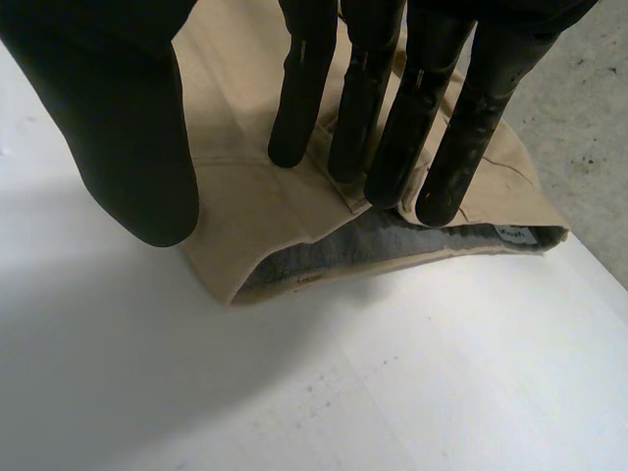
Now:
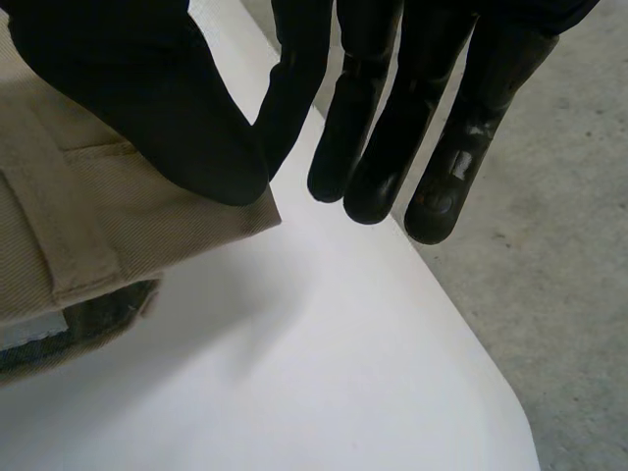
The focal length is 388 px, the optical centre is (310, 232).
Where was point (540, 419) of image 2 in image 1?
out of view
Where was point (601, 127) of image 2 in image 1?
out of view
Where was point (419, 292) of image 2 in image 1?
out of view
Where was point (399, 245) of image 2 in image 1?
[605, 281]
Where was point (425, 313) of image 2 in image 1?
out of view
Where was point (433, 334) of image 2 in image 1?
out of view
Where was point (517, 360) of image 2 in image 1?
out of view
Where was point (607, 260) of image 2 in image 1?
out of view
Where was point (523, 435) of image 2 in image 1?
out of view
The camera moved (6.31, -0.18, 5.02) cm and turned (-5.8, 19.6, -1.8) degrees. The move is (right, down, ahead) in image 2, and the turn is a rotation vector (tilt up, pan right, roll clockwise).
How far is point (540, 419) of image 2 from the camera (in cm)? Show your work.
Same point in image 1: out of view, so can't triangulate
Depth by eye: about 56.6 cm
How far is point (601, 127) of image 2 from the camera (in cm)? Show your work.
Same point in image 1: out of view, so can't triangulate
Depth by eye: about 47.2 cm
